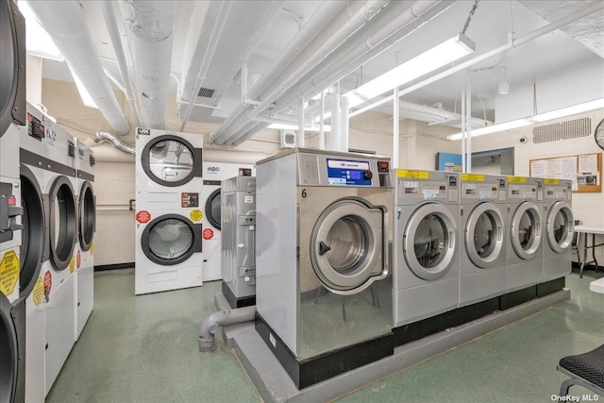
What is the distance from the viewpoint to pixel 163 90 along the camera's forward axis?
2697 mm

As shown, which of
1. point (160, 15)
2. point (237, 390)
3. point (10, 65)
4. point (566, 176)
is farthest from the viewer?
point (566, 176)

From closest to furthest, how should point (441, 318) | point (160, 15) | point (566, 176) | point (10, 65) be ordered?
point (10, 65)
point (160, 15)
point (441, 318)
point (566, 176)

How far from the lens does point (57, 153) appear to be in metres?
1.82

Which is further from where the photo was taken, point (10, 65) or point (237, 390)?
point (237, 390)

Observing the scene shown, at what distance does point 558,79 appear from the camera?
420 cm

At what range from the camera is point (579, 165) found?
459cm

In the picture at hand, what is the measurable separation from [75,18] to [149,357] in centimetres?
248

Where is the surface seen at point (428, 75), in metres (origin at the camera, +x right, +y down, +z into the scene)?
(1.97, -1.97, 4.14)

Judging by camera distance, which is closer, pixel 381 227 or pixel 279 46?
pixel 381 227

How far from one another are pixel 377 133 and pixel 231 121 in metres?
3.77

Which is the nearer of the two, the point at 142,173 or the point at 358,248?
the point at 358,248

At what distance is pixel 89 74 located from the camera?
7.59 feet

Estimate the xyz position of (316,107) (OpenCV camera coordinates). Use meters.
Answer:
(0.19, -1.26, 3.54)

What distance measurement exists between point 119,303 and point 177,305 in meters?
0.73

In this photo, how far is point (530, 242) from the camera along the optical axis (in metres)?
3.15

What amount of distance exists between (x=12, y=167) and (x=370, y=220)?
6.16 feet

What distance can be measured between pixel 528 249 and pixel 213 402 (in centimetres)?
354

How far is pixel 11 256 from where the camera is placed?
108cm

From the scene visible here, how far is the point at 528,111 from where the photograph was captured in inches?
181

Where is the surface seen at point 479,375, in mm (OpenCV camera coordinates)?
(1318, 1286, 1970)

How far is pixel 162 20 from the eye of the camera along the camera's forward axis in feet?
5.23

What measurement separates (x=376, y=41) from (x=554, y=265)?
11.8 ft
